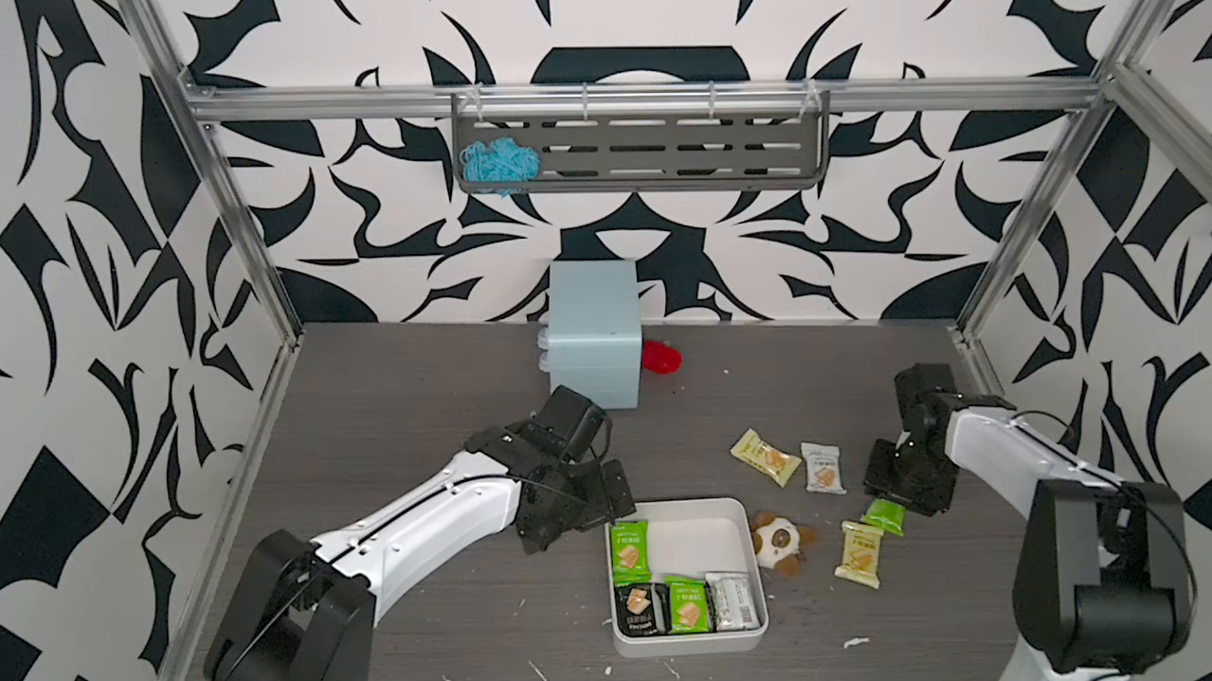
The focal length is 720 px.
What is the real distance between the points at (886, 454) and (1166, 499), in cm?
38.6
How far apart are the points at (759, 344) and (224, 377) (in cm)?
86.1
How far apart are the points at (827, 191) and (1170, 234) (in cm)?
42.0
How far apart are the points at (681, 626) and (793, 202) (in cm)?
64.6
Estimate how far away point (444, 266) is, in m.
1.164
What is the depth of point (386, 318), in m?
1.252
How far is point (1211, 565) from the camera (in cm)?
56.5
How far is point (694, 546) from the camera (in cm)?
95.0
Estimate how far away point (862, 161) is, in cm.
103.3
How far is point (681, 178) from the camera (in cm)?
95.6
